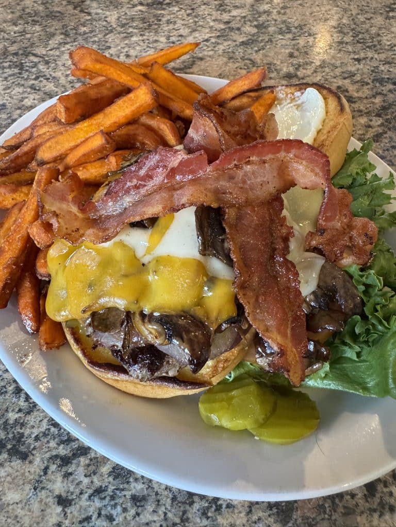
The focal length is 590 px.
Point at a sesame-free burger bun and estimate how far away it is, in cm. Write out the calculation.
Location: (159, 384)
Edge pixels: (80, 358), (227, 373)
Size in pixels = √((227 - 80)² + (373 - 358)²) = 148 px
Physical size ≈ 7.3 cm
Distance from the camera = focal length · physical size / size in pixels = 590 · 7.3 / 148 = 29.1 cm
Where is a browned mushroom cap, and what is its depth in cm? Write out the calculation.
Location: (212, 234)
Edge pixels: (201, 205), (227, 264)
Size in pixels = √((227 - 201)² + (264 - 205)²) = 64 px
Physical size ≈ 3.1 cm
Distance from the camera = focal length · physical size / size in pixels = 590 · 3.1 / 64 = 28.6 cm
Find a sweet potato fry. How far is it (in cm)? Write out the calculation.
Location: (126, 77)
Edge pixels: (71, 51), (192, 112)
Size in pixels = √((192 - 71)² + (112 - 51)²) = 136 px
Physical size ≈ 7.7 cm
Distance from the camera = focal length · physical size / size in pixels = 590 · 7.7 / 136 = 33.4 cm
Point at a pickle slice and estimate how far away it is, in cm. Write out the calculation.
Location: (237, 404)
Edge pixels: (199, 408), (274, 400)
Size in pixels = √((274 - 199)² + (408 - 400)²) = 75 px
Physical size ≈ 3.8 cm
Distance from the camera = focal length · physical size / size in pixels = 590 · 3.8 / 75 = 29.9 cm
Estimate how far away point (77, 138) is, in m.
0.325
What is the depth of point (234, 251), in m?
0.272
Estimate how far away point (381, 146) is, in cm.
44.2
